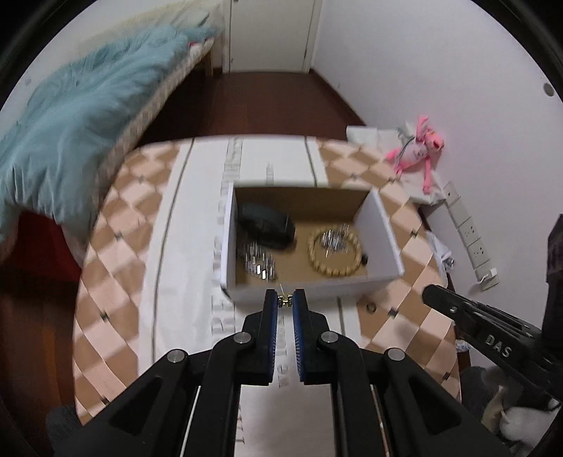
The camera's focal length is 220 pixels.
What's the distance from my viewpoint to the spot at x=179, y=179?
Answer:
around 12.6 in
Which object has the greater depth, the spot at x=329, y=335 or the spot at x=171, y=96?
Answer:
the spot at x=171, y=96
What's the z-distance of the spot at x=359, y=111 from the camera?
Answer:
around 47.8 in
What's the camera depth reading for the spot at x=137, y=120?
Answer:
around 17.2 in
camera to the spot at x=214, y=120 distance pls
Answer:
around 46.3 in
